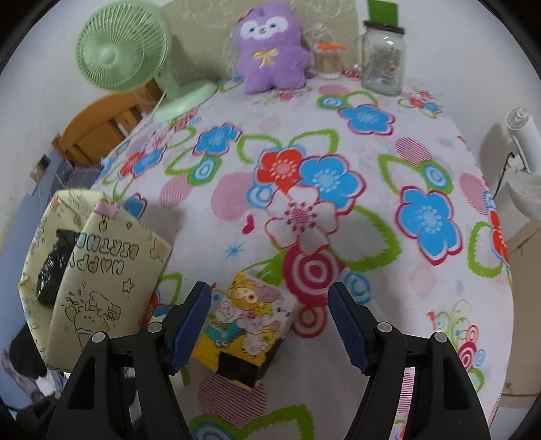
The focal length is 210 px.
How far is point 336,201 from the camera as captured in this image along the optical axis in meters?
0.186

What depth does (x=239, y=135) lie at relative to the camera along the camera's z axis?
0.881 feet

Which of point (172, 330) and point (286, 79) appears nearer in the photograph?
point (172, 330)

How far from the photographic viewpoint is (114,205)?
0.124 metres

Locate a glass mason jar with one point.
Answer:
[384, 58]

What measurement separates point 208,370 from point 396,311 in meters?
0.155

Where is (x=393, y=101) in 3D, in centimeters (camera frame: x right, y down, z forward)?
(21.4, -22.2, 25.7)

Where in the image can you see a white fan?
[524,162]

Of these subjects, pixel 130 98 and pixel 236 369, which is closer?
pixel 236 369

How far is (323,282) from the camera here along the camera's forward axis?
0.154 m

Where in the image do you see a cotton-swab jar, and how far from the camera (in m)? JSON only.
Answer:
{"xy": [328, 61], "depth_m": 0.289}

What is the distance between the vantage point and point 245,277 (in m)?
0.145

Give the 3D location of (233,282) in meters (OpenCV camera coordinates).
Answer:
(-0.025, 0.036, 0.145)

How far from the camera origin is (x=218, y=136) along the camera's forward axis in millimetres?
280

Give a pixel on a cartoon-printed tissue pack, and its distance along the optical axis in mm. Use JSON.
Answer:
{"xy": [250, 322], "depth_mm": 129}

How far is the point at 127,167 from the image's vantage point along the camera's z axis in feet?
1.037

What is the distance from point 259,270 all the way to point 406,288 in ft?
0.406

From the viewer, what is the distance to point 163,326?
0.073 meters

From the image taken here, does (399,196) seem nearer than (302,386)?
No

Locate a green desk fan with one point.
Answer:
(125,47)

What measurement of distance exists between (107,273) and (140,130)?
1.425 feet

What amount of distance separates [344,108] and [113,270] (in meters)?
0.346

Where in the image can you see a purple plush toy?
(271, 51)
